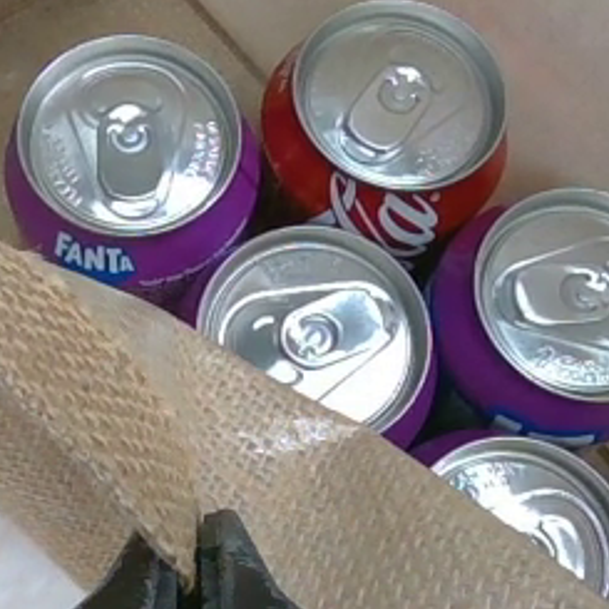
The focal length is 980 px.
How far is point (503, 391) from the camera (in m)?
0.228
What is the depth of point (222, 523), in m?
0.138
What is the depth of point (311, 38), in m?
0.241
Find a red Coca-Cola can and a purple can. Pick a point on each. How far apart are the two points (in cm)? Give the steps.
Red Coca-Cola can: at (384, 118), depth ≈ 23.6 cm
Purple can: at (135, 150), depth ≈ 23.4 cm
Difference across the image ≈ 6.1 cm
Depth difference = 23.6 - 23.4 = 0.2 cm
Total distance = √(difference across the image² + depth difference²) = √(6.1² + 0.2²) = 6.1 cm
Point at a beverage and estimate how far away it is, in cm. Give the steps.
Pixel: (311, 304)
Edge pixels: (226, 258), (433, 372)
Span in the image = √((433 - 226)² + (372 - 258)²) = 236 px
Physical span ≈ 5.4 cm
Distance from the camera = focal length · physical span / span in the image = 980 · 5.4 / 236 = 22.4 cm
